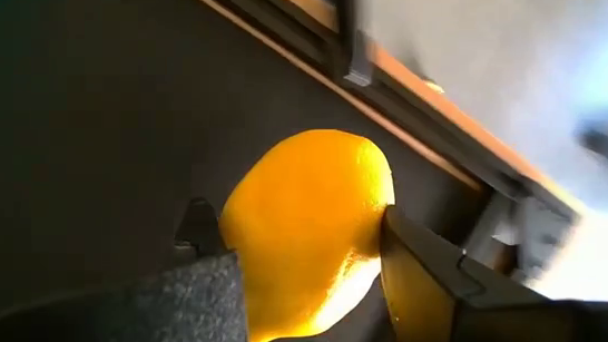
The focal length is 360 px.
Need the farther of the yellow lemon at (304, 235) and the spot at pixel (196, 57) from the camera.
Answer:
The spot at pixel (196, 57) is deeper.
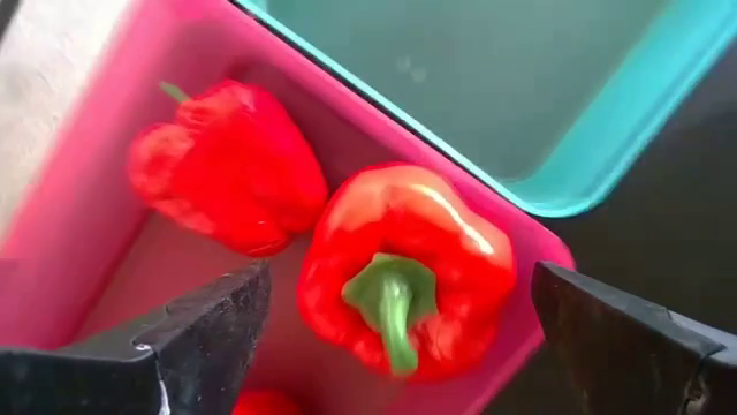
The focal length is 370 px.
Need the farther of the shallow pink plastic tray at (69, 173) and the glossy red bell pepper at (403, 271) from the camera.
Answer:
The shallow pink plastic tray is deeper.
